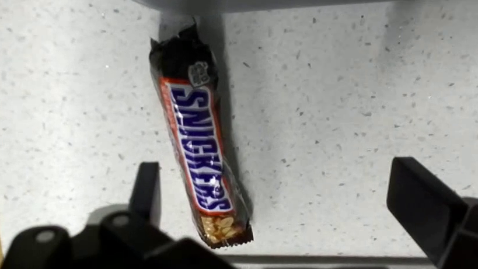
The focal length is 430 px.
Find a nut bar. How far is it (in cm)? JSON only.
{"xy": [181, 59], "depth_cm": 18.9}
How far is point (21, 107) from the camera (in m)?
0.221
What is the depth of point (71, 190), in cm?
24.8
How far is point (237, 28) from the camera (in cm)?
21.0
